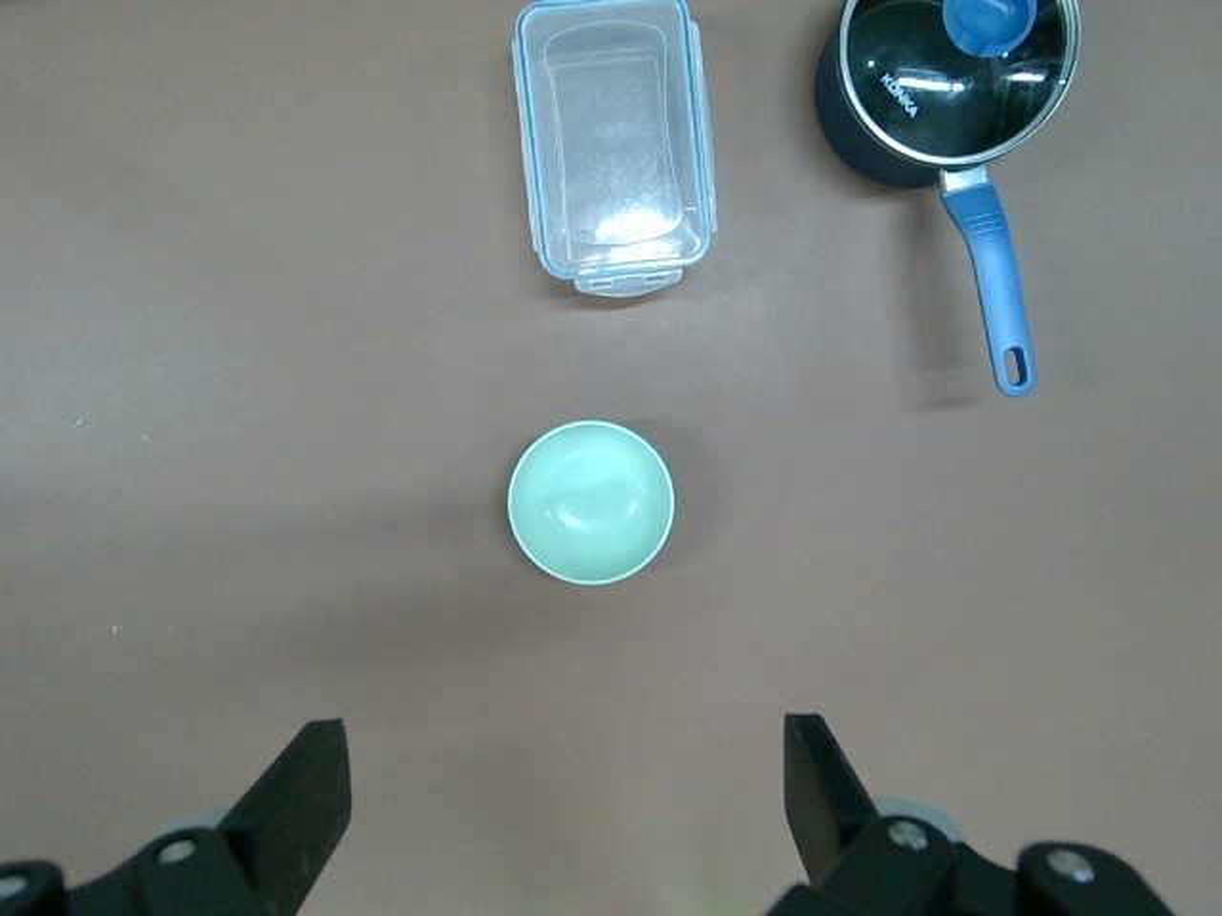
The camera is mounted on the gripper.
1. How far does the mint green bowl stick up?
Its top is 19 millimeters up.
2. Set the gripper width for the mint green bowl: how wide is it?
139 millimeters
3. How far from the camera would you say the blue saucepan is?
Roughly 538 millimeters from the viewpoint.
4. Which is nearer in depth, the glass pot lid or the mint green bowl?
That's the glass pot lid.
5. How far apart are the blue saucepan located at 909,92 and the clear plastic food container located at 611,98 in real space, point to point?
About 224 millimeters apart.
